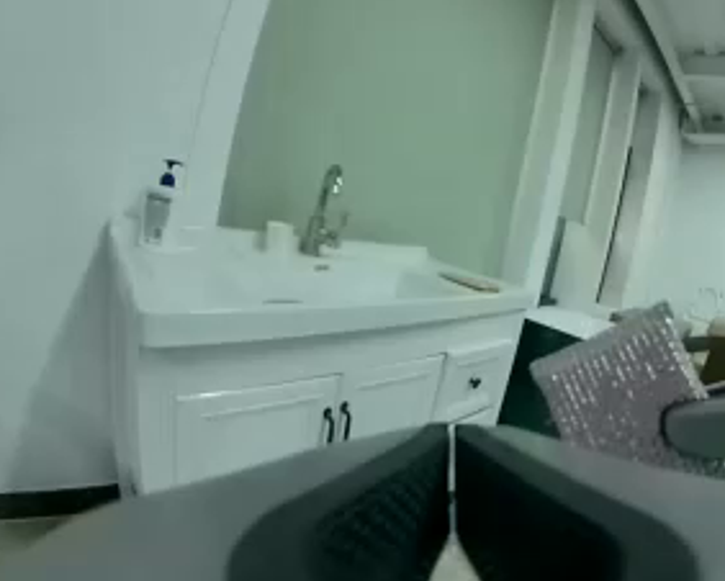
Input: How far is the vanity @ (x=291, y=353) from me, looking through this camera in feet? A rough figure will do. Return JSON.
Output: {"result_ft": 2}
Input: Point (x=505, y=263) from the vanity @ (x=291, y=353), distance in feet? A rough figure will do. Return JSON.
Output: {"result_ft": 6}
Input: For point (x=474, y=73) and point (x=554, y=209), which is farther from the camera? Return JSON.
Output: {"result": "point (x=554, y=209)"}
Input: Between point (x=474, y=73) and point (x=554, y=332), how far is it in feet? A rough figure will do. Return JSON.
Output: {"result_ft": 4}
Input: Of the two, point (x=505, y=263) and point (x=561, y=268), which is closest to the camera? Return JSON.
Output: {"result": "point (x=505, y=263)"}
Input: Range to point (x=178, y=428) in feet? A rough figure will do. Return JSON.
Output: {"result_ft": 2}
Input: What's the z-distance of point (x=554, y=332) from the camera in feet? A rough figure will do. Return JSON.
Output: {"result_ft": 4}
